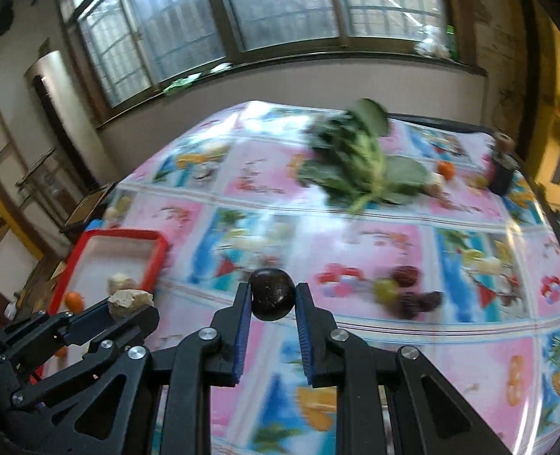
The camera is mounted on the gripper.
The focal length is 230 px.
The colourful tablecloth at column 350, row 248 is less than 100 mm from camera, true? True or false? False
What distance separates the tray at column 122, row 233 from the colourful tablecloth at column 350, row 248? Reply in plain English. Approximately 305 mm.
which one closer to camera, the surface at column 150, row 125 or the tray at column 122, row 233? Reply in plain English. The tray at column 122, row 233, it seems.
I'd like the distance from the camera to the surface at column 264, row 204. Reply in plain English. That's 312 mm.
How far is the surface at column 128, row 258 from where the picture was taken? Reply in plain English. Around 278 mm.
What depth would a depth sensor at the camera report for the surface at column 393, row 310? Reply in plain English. Depth: 182 mm.
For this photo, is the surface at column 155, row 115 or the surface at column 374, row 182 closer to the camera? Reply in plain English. The surface at column 374, row 182 is closer.
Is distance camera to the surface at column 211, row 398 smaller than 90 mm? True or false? False
